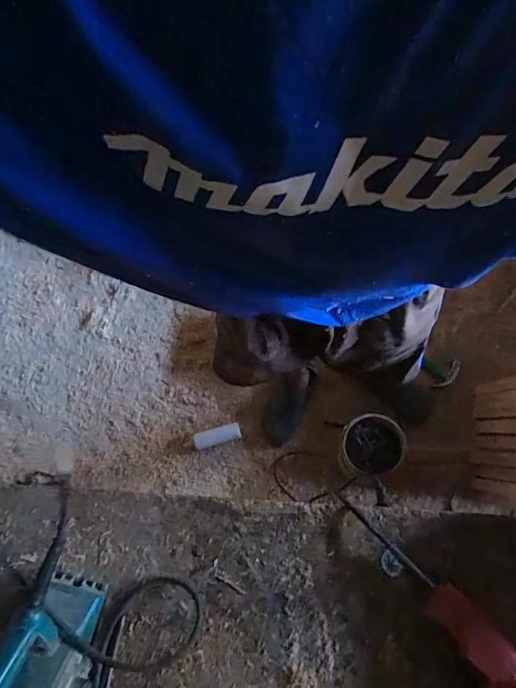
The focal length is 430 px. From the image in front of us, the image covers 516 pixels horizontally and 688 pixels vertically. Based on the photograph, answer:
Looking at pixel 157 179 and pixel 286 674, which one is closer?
pixel 157 179

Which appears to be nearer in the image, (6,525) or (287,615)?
(287,615)

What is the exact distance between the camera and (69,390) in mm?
1527

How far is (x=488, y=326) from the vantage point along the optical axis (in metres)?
1.445

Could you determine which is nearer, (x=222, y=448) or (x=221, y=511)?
(x=221, y=511)

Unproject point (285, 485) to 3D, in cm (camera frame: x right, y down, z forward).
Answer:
(9.1, 46.0, 130.1)

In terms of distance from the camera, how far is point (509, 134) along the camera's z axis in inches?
8.32

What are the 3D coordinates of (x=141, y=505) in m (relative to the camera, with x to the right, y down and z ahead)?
(-0.153, 0.217, 0.543)

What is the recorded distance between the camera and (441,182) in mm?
240

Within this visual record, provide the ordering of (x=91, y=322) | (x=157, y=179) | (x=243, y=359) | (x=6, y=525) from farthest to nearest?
1. (x=91, y=322)
2. (x=243, y=359)
3. (x=6, y=525)
4. (x=157, y=179)

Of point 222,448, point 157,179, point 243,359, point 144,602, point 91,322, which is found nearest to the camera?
point 157,179

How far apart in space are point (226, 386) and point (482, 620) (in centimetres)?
111.9

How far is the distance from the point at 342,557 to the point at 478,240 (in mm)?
388

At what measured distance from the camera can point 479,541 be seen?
48.0 centimetres

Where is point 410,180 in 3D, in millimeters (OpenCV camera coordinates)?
(83, -85, 243)

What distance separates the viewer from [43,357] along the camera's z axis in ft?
5.255

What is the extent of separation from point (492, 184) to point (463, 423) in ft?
4.202

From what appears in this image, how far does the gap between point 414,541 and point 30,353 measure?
1.531 m

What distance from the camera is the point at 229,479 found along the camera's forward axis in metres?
1.333

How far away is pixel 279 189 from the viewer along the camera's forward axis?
24.5 cm

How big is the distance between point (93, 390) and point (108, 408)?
9.2 centimetres

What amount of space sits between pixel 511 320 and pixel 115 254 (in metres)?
1.481

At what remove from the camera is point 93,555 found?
0.521m
